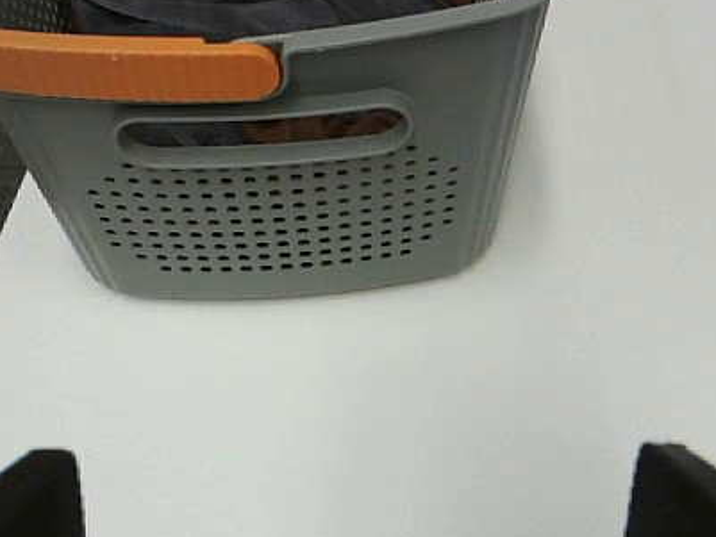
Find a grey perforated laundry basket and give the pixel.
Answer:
(277,123)

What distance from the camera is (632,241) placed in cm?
50.2

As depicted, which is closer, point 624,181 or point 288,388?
point 288,388

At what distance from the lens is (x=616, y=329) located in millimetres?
469

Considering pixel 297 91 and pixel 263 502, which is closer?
pixel 297 91

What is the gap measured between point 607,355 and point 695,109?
19.4cm

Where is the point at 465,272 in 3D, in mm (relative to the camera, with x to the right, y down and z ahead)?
(60, 2, 492)

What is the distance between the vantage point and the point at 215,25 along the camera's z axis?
52.5cm

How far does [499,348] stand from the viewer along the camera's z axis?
1.522 ft

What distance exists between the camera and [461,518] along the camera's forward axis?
0.411 m

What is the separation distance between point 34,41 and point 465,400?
260 mm

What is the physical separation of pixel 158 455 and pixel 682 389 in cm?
26.5

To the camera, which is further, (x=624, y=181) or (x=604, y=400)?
(x=624, y=181)

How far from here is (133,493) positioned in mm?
423

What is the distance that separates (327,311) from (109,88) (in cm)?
19.3

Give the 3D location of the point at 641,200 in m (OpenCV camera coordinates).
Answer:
(0.166, -0.040, 0.518)

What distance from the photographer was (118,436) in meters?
0.440

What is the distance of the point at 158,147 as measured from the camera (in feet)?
1.218
